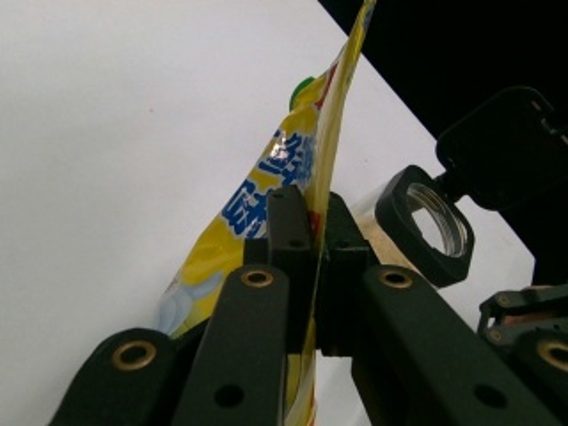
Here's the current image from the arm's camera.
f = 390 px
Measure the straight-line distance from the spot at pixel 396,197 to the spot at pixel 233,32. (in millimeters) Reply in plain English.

A string stretched from the spot at pixel 396,197 to the spot at pixel 233,32 would measure 247 mm.

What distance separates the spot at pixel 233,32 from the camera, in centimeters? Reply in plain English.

The camera sees the spot at pixel 233,32 at a depth of 38.1 cm.

